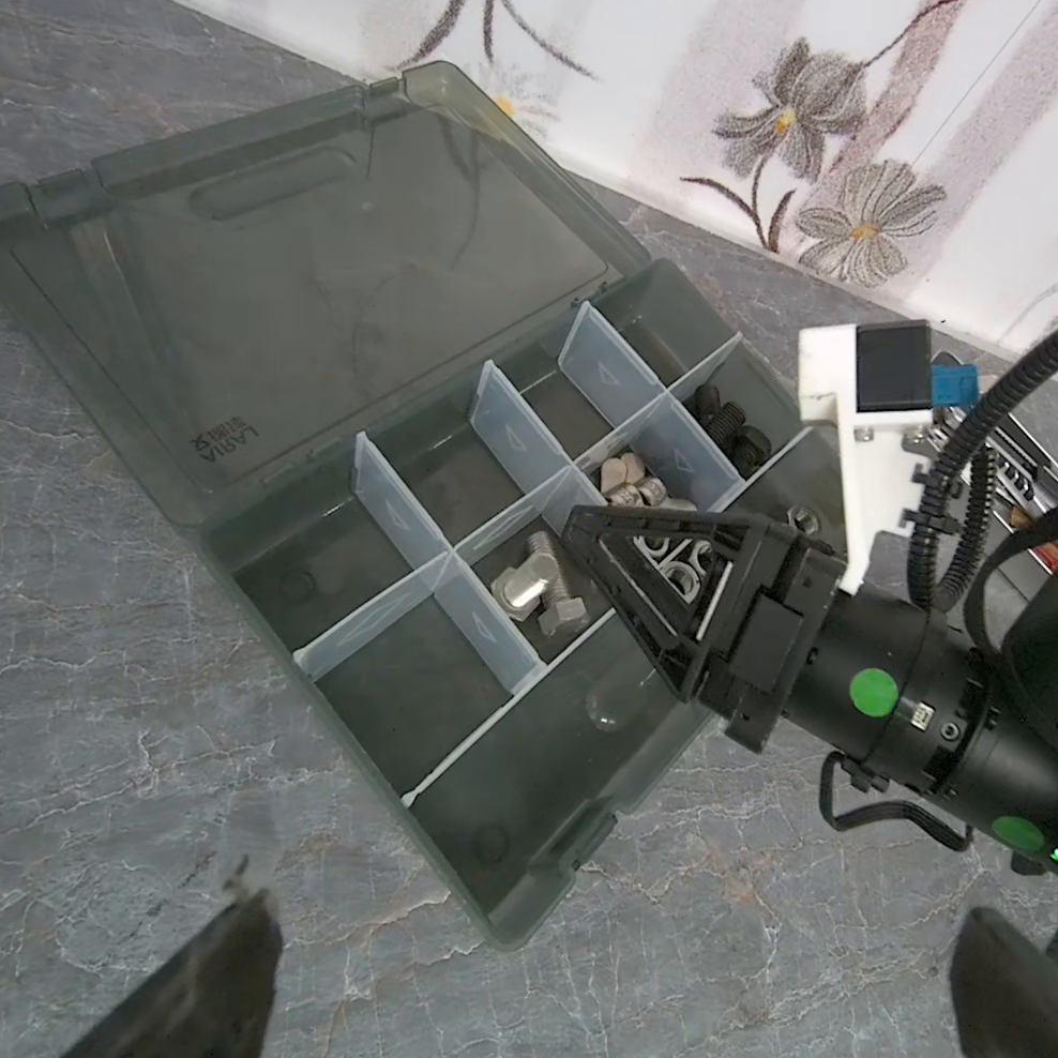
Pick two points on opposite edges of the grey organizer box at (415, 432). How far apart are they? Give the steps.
Real size ≈ 29.3 cm
Opposite edges: (224, 580), (647, 255)
Size in the image = √((647 - 224)² + (580 - 255)²) = 533 px
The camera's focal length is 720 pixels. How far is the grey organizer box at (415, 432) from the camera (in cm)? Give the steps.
Distance = focal length × real size / size in the image = 720 × 29.3 / 533 = 39.6 cm
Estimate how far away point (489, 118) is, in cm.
47.7
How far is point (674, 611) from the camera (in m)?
0.255
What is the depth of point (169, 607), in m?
0.313
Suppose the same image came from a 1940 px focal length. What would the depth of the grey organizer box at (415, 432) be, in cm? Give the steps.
Distance = focal length × real size / size in the image = 1940 × 29.3 / 533 = 106.6 cm
